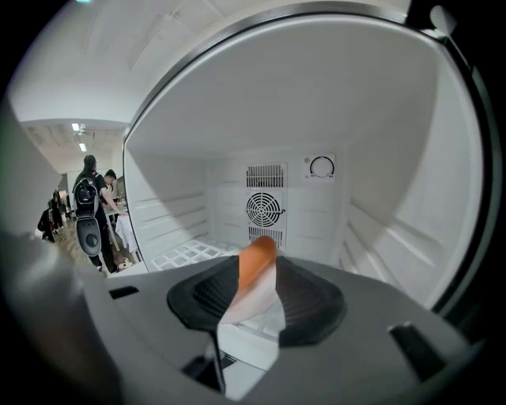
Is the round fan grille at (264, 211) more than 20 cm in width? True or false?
False.
